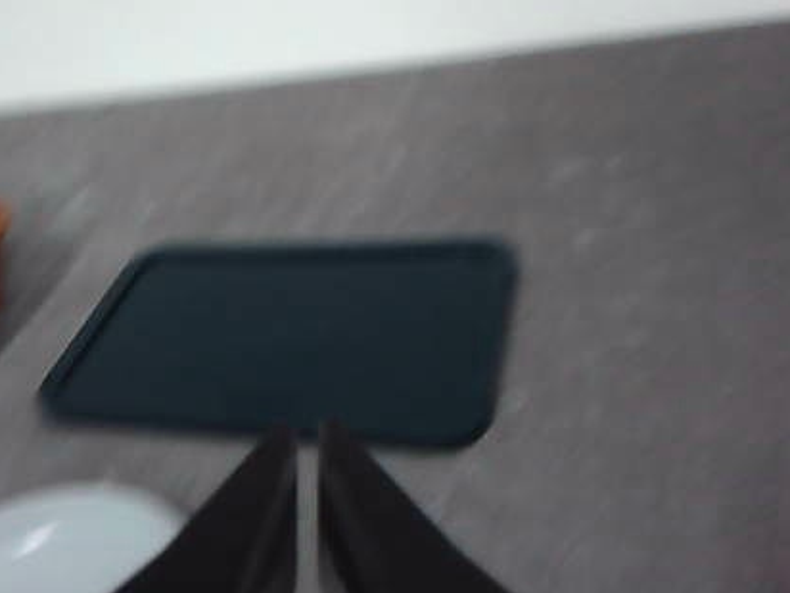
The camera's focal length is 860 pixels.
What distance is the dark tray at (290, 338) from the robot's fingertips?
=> 37.6 cm, roughly.
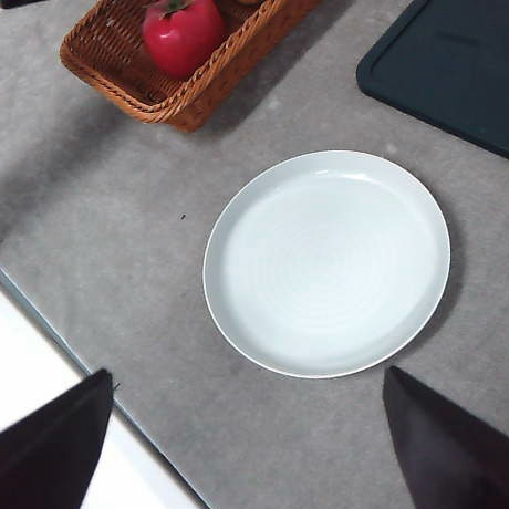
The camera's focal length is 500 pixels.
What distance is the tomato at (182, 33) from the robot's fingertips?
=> 40.6 cm, roughly.
